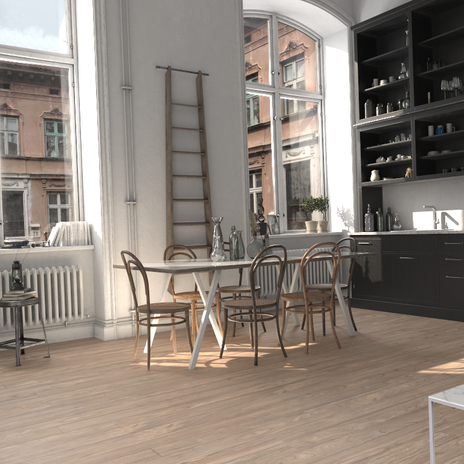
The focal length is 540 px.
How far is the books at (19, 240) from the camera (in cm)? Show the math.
Edge pixels: (3, 240), (31, 239)
Real size ≈ 26.1 cm
Apparent size = √((31 - 3)² + (240 - 239)²) = 28 px
Depth = focal length × real size / apparent size = 540 × 26.1 / 28 = 503.4 cm
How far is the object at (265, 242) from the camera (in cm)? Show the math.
Edge pixels: (265, 230), (259, 257)
Real size ≈ 25.1 cm
Apparent size = √((265 - 259)² + (257 - 230)²) = 28 px
Depth = focal length × real size / apparent size = 540 × 25.1 / 28 = 484.1 cm
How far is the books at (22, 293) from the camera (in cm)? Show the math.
Edge pixels: (3, 294), (36, 293)
Real size ≈ 28.8 cm
Apparent size = √((36 - 3)² + (294 - 293)²) = 33 px
Depth = focal length × real size / apparent size = 540 × 28.8 / 33 = 471.3 cm
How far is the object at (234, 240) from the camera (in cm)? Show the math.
Edge pixels: (232, 225), (234, 260)
Real size ≈ 31.1 cm
Apparent size = √((234 - 232)² + (260 - 225)²) = 35 px
Depth = focal length × real size / apparent size = 540 × 31.1 / 35 = 479.8 cm
